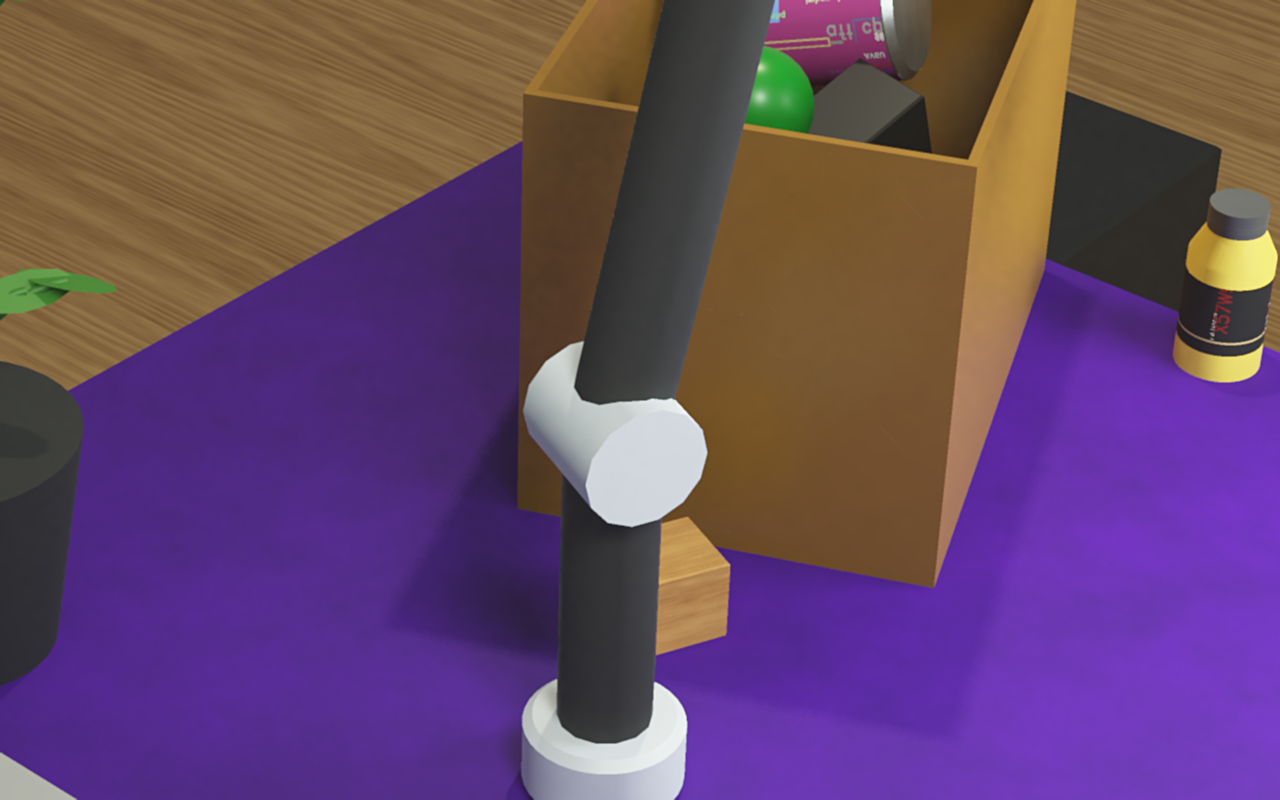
(1) whats closer to the camera point x=477, y=789 or the bottle at x=1227, y=289
Solution: point x=477, y=789
(2) Could you work out the distance between point x=477, y=789 and point x=923, y=374 in metres?
Solution: 0.3
(3) What's the depth of point x=563, y=62 in this frame in metres?
Solution: 1.4
